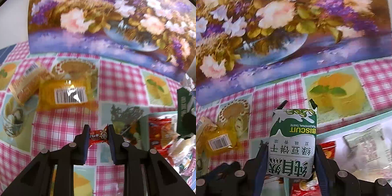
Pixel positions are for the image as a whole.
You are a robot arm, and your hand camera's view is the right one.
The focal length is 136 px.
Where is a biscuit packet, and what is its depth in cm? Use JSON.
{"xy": [292, 144], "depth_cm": 11.0}
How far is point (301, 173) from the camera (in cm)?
10.2
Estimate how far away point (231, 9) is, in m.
0.196
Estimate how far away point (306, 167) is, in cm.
10.3
